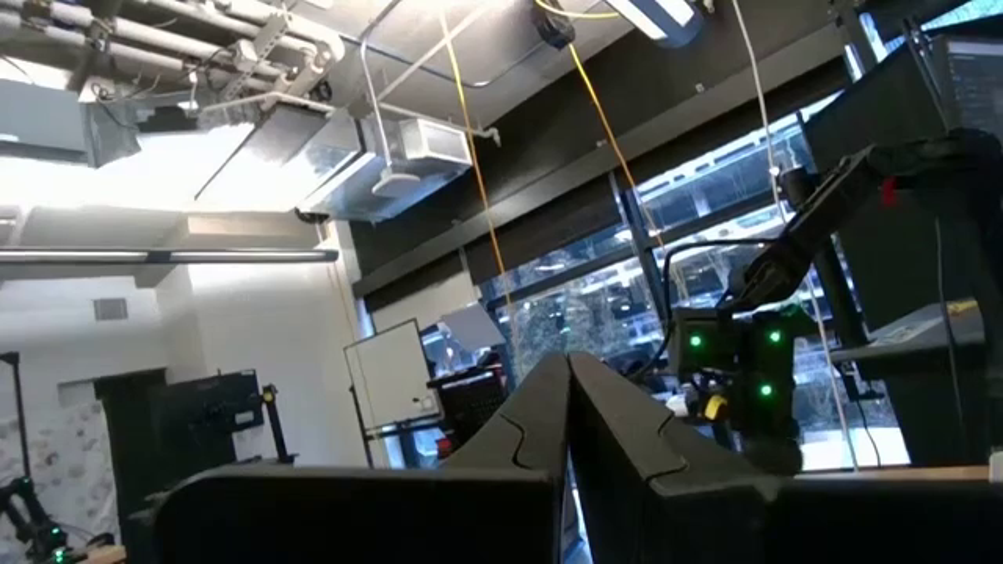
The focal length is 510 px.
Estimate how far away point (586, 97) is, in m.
3.540
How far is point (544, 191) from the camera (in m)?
3.772
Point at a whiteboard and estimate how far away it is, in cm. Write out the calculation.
Position in the image: (387, 367)
Edges: (379, 333), (402, 420)
Apparent span = √((402 − 379)² + (420 − 333)²) = 90 px
Physical span ≈ 77.2 cm
Distance = focal length × physical span / apparent span = 510 × 77.2 / 90 = 437.5 cm
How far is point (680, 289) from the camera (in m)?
3.401
